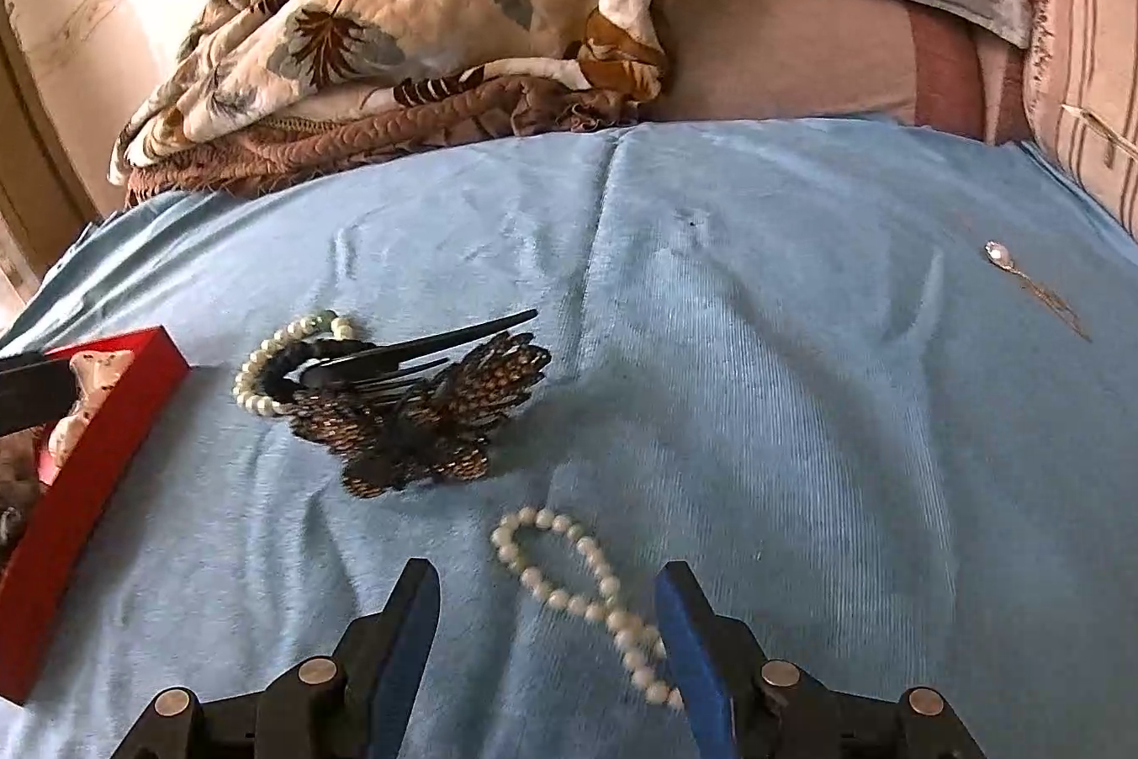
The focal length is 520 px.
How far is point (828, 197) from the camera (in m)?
0.257
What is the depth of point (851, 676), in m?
0.109
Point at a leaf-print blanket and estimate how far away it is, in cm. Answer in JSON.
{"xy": [346, 43], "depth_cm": 33.6}
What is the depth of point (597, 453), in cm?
17.6
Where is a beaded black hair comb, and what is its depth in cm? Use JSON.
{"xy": [402, 427], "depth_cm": 16.0}
